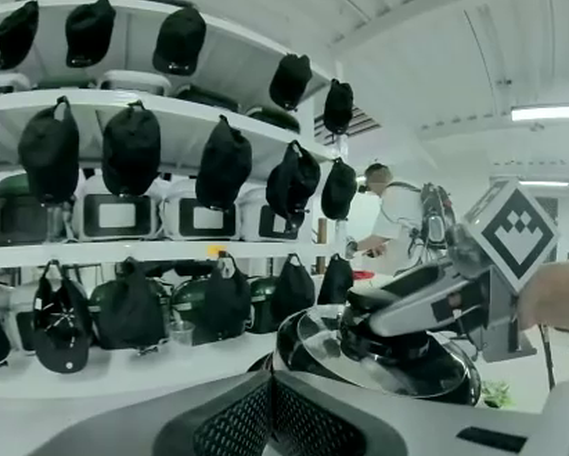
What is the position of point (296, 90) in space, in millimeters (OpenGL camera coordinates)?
(54, 544, -782)

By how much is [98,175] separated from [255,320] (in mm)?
836

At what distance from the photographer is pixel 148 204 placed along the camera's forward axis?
0.66m

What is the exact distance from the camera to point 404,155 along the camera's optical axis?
3.93m

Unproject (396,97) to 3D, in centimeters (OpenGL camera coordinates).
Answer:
(137.0, 163.7, -231.4)

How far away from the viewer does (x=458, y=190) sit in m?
3.33

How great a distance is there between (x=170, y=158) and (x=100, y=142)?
13.32 inches

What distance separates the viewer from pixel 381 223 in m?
1.32

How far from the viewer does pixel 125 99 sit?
1.490 ft

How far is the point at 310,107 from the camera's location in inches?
49.08

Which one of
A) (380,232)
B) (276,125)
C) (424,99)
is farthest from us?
(424,99)

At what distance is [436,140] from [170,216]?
373.8cm

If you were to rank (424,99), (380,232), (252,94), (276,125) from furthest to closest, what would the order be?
1. (424,99)
2. (380,232)
3. (252,94)
4. (276,125)

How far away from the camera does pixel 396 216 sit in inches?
49.41

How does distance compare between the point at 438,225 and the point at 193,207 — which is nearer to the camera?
the point at 193,207

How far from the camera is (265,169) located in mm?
1148

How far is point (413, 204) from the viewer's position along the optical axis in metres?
1.21

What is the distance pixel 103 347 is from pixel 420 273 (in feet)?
3.10

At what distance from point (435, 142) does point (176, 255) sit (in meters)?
3.88

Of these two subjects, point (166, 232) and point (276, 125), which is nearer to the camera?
point (166, 232)

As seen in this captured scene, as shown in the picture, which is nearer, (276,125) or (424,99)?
(276,125)

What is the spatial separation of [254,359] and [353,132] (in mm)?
4229

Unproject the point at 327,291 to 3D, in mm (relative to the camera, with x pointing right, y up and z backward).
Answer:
(182, -262, -837)
